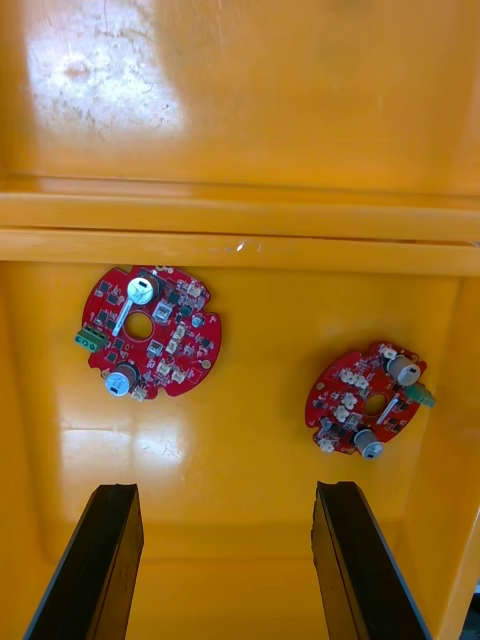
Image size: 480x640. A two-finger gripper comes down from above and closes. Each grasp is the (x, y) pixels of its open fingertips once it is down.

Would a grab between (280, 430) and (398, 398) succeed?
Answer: No

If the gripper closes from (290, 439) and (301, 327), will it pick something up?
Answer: No

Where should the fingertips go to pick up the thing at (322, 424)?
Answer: [[309, 364], [410, 415]]

